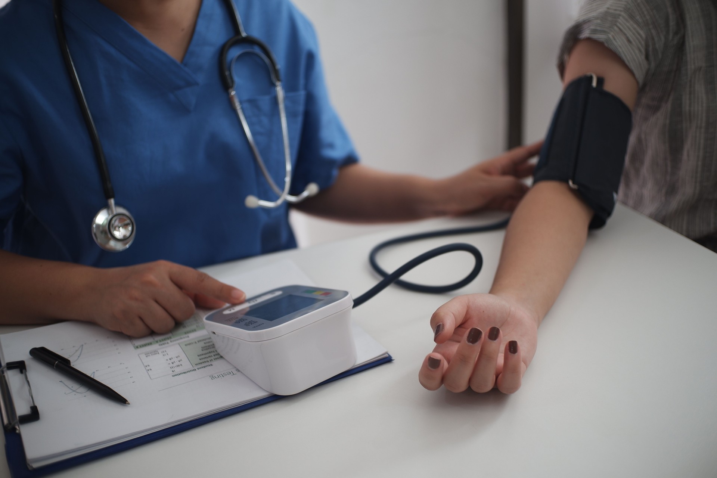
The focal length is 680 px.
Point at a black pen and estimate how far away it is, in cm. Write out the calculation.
Pixel: (74, 372)
Edges: (31, 348), (128, 404)
Size in the image = √((128 − 31)² + (404 − 348)²) = 112 px
Actual size ≈ 10.8 cm
Distance = focal length × actual size / size in the image = 680 × 10.8 / 112 = 65.6 cm
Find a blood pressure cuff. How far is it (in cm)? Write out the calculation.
Pixel: (588, 145)
Edges: (588, 76), (591, 228)
Size in the image = √((591 − 588)² + (228 − 76)²) = 152 px
Actual size ≈ 18.8 cm
Distance = focal length × actual size / size in the image = 680 × 18.8 / 152 = 84.1 cm
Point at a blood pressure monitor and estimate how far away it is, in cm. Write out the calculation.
Pixel: (286, 337)
Edges: (213, 338), (352, 335)
Size in the image = √((352 − 213)² + (338 − 335)²) = 139 px
Actual size ≈ 12.8 cm
Distance = focal length × actual size / size in the image = 680 × 12.8 / 139 = 62.6 cm
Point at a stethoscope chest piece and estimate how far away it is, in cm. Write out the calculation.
Pixel: (113, 228)
Edges: (110, 201), (115, 251)
Size in the image = √((115 − 110)² + (251 − 201)²) = 50 px
Actual size ≈ 6.1 cm
Distance = focal length × actual size / size in the image = 680 × 6.1 / 50 = 83.0 cm
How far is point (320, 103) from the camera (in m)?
1.047
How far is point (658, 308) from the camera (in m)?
0.701
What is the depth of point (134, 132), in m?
0.863
